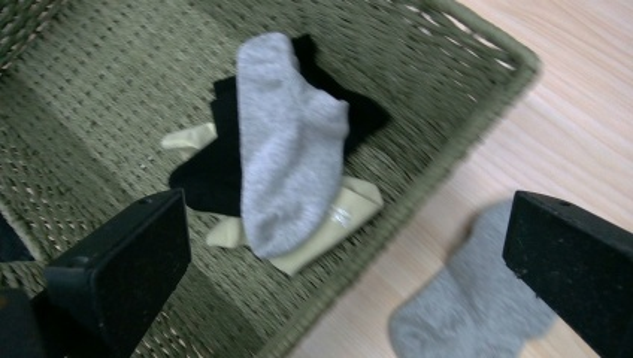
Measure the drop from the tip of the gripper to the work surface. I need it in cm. 14.4 cm
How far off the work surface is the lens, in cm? 25.6 cm
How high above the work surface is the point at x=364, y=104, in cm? 1.8 cm
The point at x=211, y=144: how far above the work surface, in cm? 6.3 cm
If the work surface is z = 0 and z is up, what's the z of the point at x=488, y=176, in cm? 0.0 cm
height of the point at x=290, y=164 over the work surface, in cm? 4.7 cm
